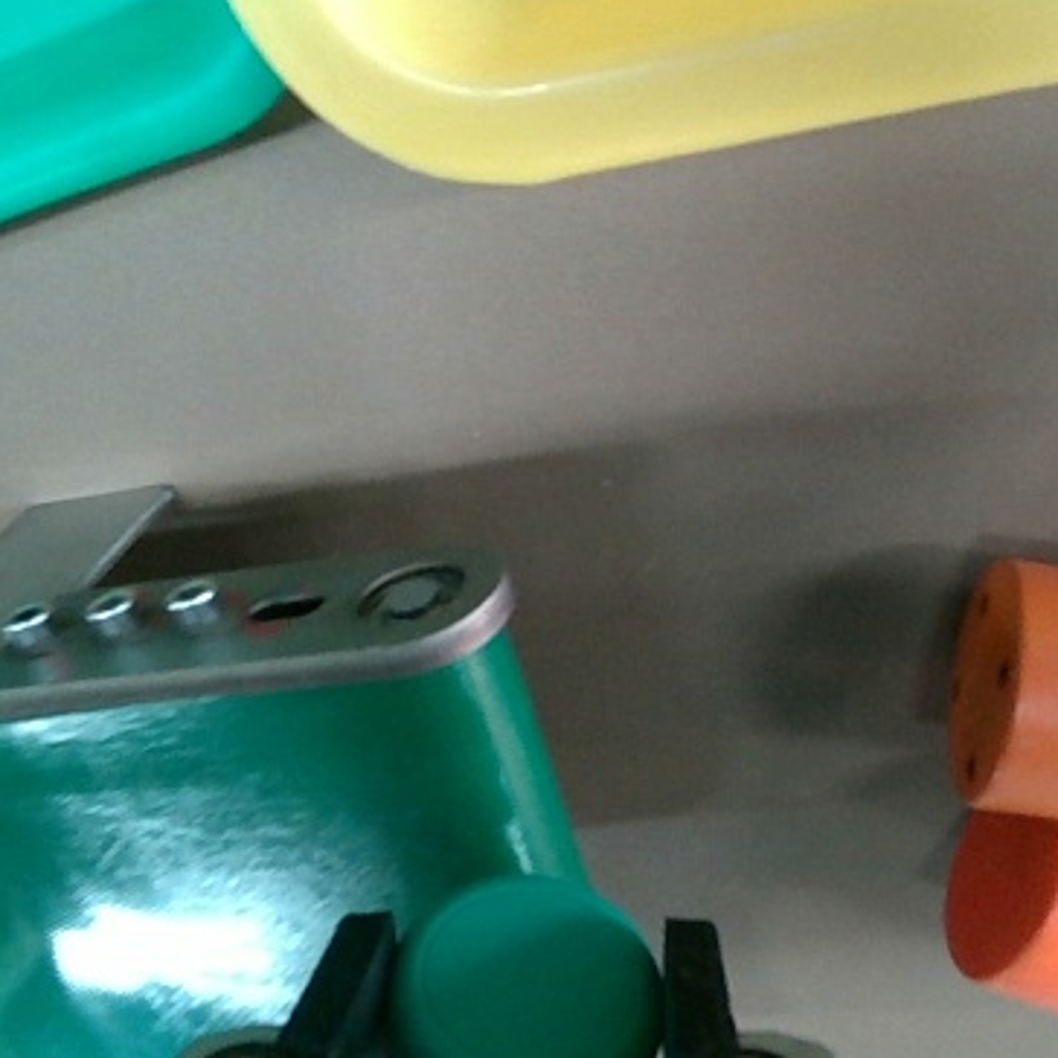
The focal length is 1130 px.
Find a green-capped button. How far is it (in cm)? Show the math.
Location: (527, 980)
Edges: (393, 1004), (661, 1004)
Apparent size = 661 - 393 = 268 px
Real size ~ 3.4 cm
Distance = focal length * real size / apparent size = 1130 * 3.4 / 268 = 14.3 cm
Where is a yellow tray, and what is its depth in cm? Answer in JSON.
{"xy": [495, 27], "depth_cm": 15.5}
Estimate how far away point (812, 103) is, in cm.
14.7
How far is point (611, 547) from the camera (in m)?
0.221
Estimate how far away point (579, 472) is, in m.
0.212
